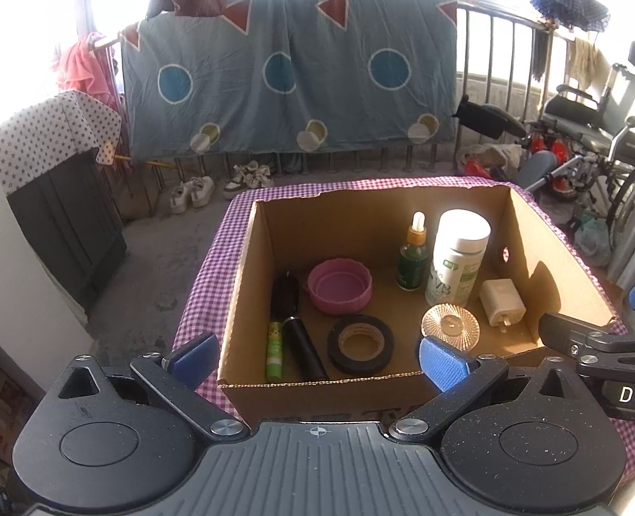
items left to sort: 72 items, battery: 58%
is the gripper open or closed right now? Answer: it's open
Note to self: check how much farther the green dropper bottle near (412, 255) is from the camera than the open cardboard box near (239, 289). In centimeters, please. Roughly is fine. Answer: 9
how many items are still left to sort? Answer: there are 72 items left to sort.
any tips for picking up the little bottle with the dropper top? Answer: grip the body gently, keep it upright
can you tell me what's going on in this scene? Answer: an open cardboard box holding a handful of small household items sits on a checked cloth, with a gripper in front of it. behind it there's a railing with a patterned cloth hung over it, some shoes on the floor and a wheelchair off to the right.
